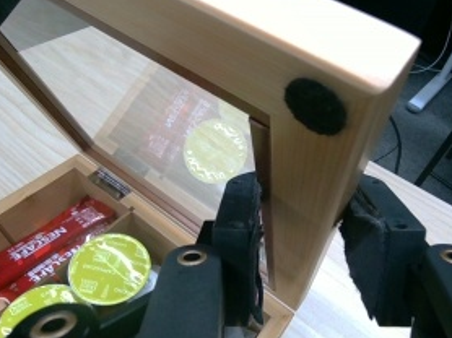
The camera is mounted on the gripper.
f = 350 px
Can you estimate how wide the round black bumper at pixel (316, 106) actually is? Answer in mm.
12 mm

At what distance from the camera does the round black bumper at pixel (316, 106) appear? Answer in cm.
6.2 cm

